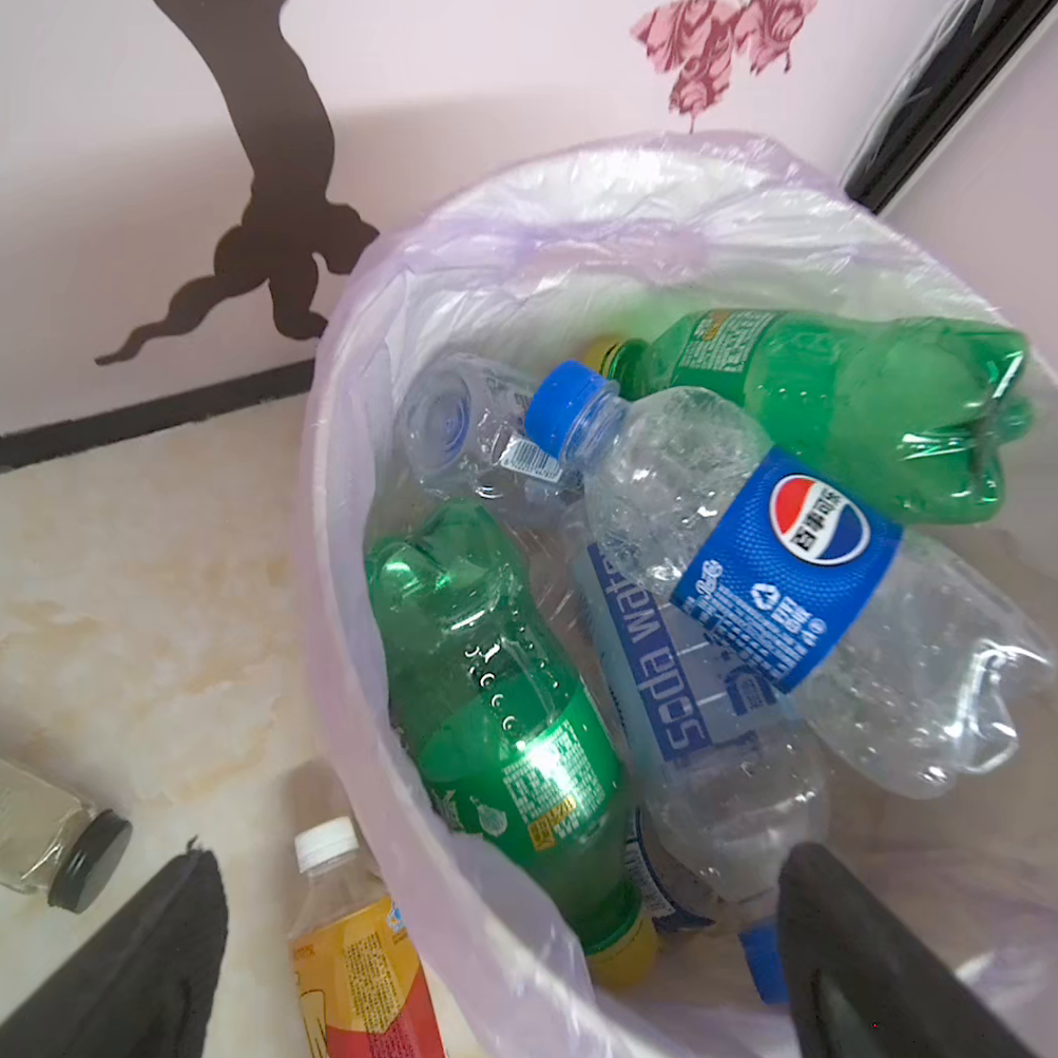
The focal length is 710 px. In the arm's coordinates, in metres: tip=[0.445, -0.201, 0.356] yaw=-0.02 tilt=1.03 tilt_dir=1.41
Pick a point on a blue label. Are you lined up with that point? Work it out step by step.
Blue label: pixel (789, 566)
Spot straight below the gripper: (436, 915)
Gap right in the picture ≈ 0.098 m
Gap up in the picture ≈ 0.081 m
Picture right, in the arm's axes = (cos(yaw), sin(yaw)) = (cos(-0.02), sin(-0.02)) = (1.000, -0.020)
Picture up, in the arm's axes = (-sin(yaw), cos(yaw)) = (0.020, 1.000)
Move = gap right * picture right + gap up * picture up = 0.098 * (1.000, -0.020) + 0.081 * (0.020, 1.000) = (0.100, 0.079) m
New position = tip + move = (0.445, -0.201) + (0.100, 0.079) = (0.545, -0.122) m
Distance to move = sqrt(0.100^2 + 0.079^2) = 0.127 m
Lined up (within 0.02 m)? 0.127 >= 0.02, so no
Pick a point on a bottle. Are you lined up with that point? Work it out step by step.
Bottle: pixel (873, 629)
Spot straight below the gripper: (436, 915)
Gap right in the picture ≈ 0.121 m
Gap up in the picture ≈ 0.066 m
Picture right, in the arm's axes = (cos(yaw), sin(yaw)) = (cos(-0.02), sin(-0.02)) = (1.000, -0.020)
Picture up, in the arm's axes = (-sin(yaw), cos(yaw)) = (0.020, 1.000)
Move = gap right * picture right + gap up * picture up = 0.121 * (1.000, -0.020) + 0.066 * (0.020, 1.000) = (0.122, 0.064) m
New position = tip + move = (0.445, -0.201) + (0.122, 0.064) = (0.567, -0.137) m
Distance to move = sqrt(0.122^2 + 0.064^2) = 0.138 m
Lined up (within 0.02 m)? 0.138 >= 0.02, so no
